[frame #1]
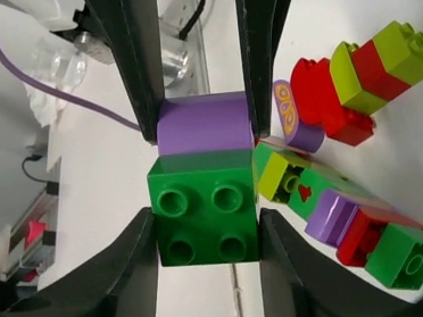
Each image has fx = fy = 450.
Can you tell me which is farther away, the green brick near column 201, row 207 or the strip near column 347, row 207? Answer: the strip
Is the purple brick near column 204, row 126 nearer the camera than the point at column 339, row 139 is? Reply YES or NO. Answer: YES
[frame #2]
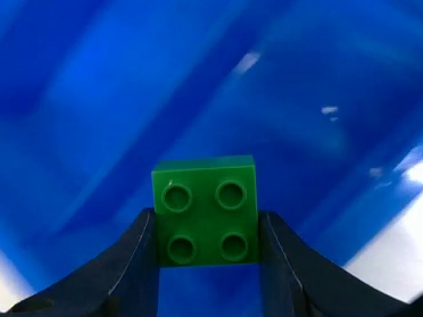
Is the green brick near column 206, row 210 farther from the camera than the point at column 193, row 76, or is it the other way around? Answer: the point at column 193, row 76
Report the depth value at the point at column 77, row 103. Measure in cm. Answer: 25.6 centimeters
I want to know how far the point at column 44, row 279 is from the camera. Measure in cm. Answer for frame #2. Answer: 18.5 centimeters
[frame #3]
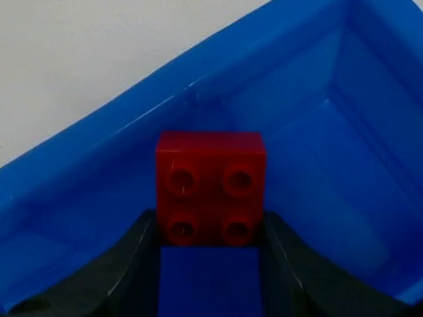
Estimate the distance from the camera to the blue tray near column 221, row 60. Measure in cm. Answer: 13.4 centimeters
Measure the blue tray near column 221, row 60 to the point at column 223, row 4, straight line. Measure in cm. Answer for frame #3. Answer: 11.4 centimeters
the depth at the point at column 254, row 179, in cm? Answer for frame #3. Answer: 12.8 centimeters
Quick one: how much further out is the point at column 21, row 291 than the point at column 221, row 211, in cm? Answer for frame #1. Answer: 88.9 centimeters
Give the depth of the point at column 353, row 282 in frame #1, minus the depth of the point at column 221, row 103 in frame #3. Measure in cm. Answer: -6.5 centimeters
